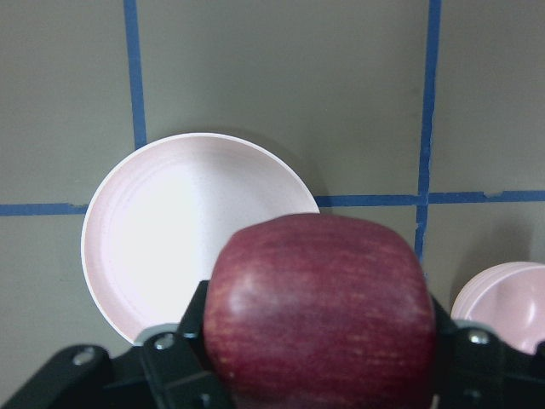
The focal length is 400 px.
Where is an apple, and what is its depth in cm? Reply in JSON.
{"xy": [318, 319], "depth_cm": 11.2}
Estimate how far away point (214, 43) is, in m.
0.319
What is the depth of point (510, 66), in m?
0.342
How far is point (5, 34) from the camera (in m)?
0.305
